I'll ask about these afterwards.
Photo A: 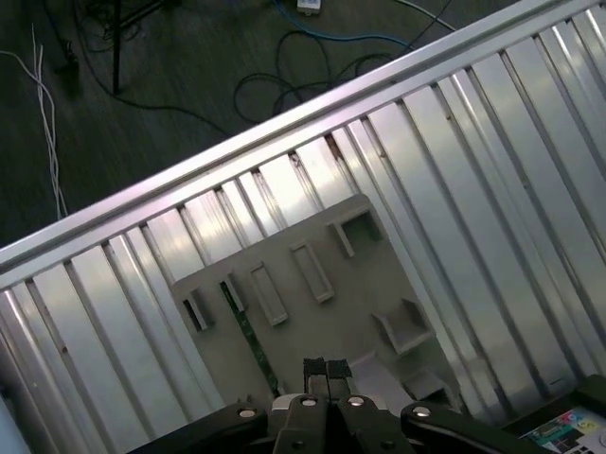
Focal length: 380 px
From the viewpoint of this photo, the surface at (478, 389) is 36.4 centimetres away.
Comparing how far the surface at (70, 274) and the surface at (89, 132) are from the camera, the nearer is the surface at (70, 274).
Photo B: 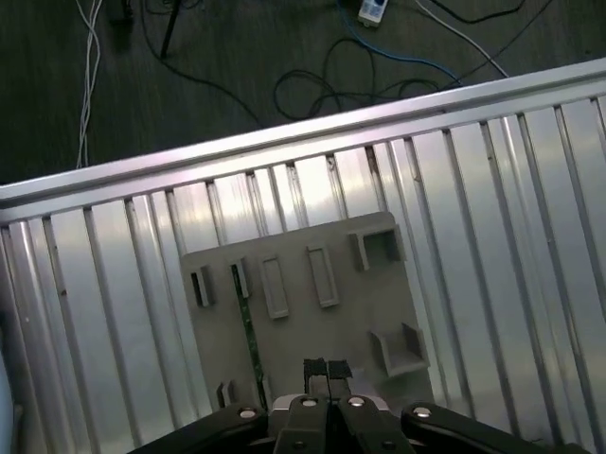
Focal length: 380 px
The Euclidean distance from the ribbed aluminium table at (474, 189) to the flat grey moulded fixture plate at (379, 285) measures 13.5 centimetres.
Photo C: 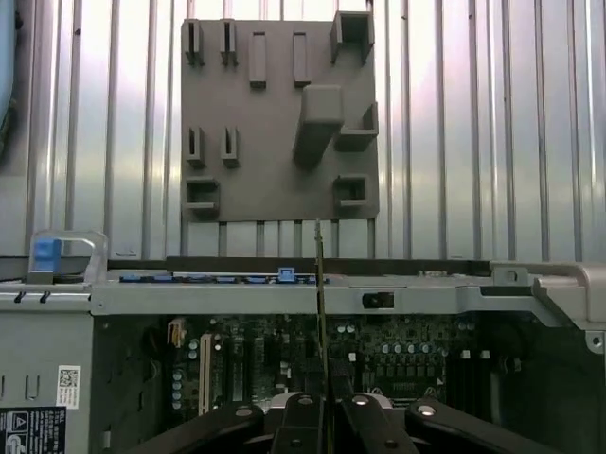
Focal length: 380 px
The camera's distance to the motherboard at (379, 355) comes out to 37.9 centimetres.
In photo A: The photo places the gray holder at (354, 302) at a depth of 35.4 centimetres.
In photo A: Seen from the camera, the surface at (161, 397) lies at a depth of 35.1 centimetres.
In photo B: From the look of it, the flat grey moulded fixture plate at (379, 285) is 35.6 centimetres from the camera.
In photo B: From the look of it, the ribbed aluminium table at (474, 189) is 37.1 centimetres from the camera.
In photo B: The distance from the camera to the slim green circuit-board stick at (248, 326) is 33.2 centimetres.
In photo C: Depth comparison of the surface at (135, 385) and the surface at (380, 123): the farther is the surface at (380, 123).
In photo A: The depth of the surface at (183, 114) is 119.4 centimetres.
